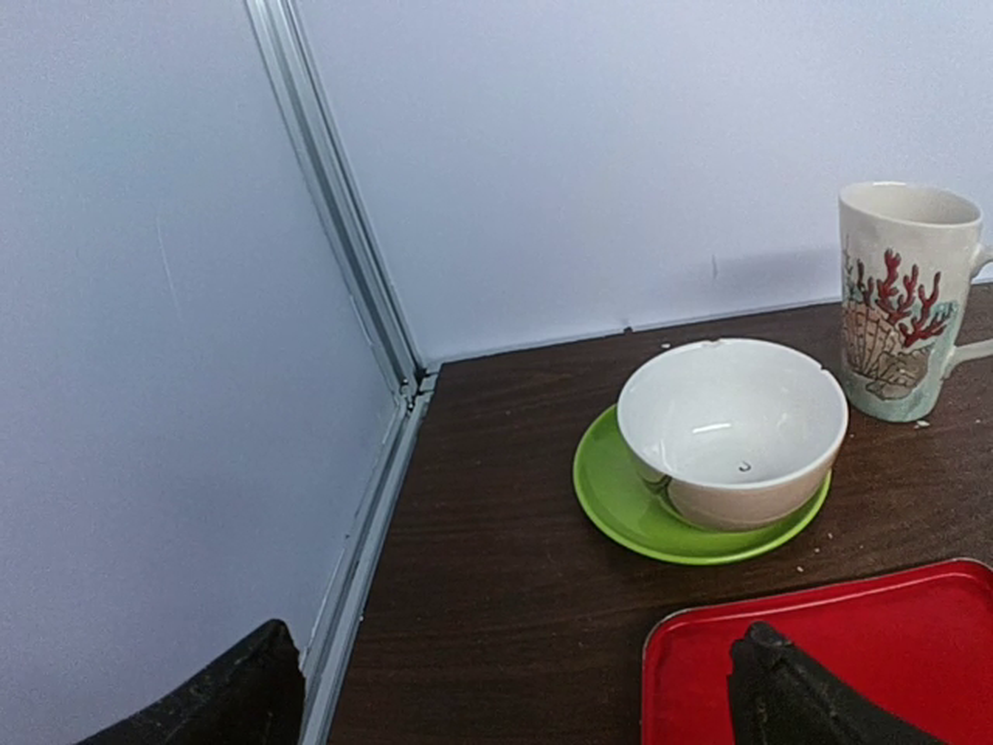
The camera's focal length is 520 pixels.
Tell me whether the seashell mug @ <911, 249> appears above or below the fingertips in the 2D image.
The seashell mug @ <911, 249> appears above the fingertips in the 2D image.
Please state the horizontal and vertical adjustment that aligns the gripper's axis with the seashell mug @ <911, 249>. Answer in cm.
To line the gripper up with the seashell mug @ <911, 249> in its own frame, it should move 21.0 centimeters to the right and 6.6 centimeters up.
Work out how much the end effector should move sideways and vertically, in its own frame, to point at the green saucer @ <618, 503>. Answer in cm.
In the gripper's frame, pointing the fingers straight at the green saucer @ <618, 503> calls for a shift of 5.8 centimeters to the right and 8.9 centimeters down.
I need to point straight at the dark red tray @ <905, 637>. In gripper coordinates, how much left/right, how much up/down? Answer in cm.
The gripper should go 18.1 centimeters to the right and 8.9 centimeters down.
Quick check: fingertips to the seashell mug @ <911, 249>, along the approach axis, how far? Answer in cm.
16.4 centimeters or so.
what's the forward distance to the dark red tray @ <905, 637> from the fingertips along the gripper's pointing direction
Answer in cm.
Something like 5.0 centimeters.
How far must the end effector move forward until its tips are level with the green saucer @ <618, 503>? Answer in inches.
6.6 inches ahead.
